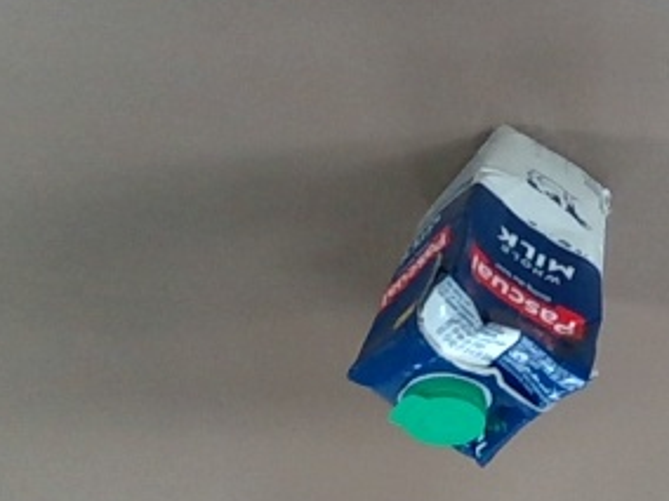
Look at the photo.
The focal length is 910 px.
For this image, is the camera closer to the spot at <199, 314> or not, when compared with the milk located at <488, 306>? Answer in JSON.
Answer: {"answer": false}
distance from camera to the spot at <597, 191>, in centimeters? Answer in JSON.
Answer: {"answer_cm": 46.7}
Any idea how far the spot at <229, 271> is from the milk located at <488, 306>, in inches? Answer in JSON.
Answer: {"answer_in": 10.6}
